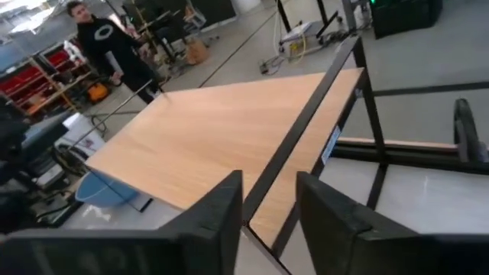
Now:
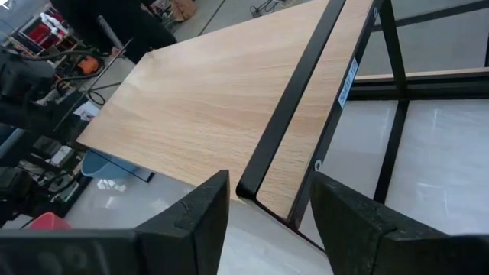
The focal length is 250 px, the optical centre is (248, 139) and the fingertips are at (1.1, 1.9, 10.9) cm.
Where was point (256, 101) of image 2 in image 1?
[256, 150]
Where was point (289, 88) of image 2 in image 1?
[284, 143]
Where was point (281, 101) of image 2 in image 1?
[277, 153]
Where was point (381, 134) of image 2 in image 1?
[363, 190]
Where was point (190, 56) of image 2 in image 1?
[203, 103]
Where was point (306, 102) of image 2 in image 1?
[296, 156]
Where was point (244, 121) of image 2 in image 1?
[244, 165]
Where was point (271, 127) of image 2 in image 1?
[268, 170]
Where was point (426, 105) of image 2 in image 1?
[402, 170]
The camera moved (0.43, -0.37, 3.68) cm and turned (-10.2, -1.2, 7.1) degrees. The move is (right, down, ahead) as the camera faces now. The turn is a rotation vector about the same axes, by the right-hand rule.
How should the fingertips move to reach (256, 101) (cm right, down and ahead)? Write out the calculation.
In image 1: (256, 150)
Lens distortion: small
Corrected for the turn = (256, 150) rotated by (10.2, 1.2, -7.1) degrees = (260, 104)
Parallax in x = 260 - 256 = 4 px, too small to triangulate
Depth ~ 18.9 cm
Right of the camera = (x - centre x) * depth / focal length = (256 - 248) * 18.9 / 250 = 0.6 cm
Down from the camera = (y - centre y) * depth / focal length = (101 - 139) * 18.9 / 250 = -2.9 cm
From the fingertips = (right, down, depth) - fingertips = (0.6, -2.9, 18.9) - (1.1, 1.9, 10.9) = (-0.5, -4.8, 8.0) cm
Between the fingers? no
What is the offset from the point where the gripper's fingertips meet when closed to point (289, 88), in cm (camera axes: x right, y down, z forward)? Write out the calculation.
In image 1: (284, 143)
Lens distortion: small
Corrected for the turn = (284, 143) rotated by (10.2, 1.2, -7.1) degrees = (287, 93)
Parallax in y = 93 - 88 = 5 px, too small to triangulate
Depth ~ 14.2 cm
Right of the camera = (x - centre x) * depth / focal length = (289 - 248) * 14.2 / 250 = 2.3 cm
Down from the camera = (y - centre y) * depth / focal length = (88 - 139) * 14.2 / 250 = -2.9 cm
From the fingertips = (right, down, depth) - fingertips = (2.3, -2.9, 14.2) - (1.1, 1.9, 10.9) = (1.2, -4.8, 3.3) cm
Between the fingers? no
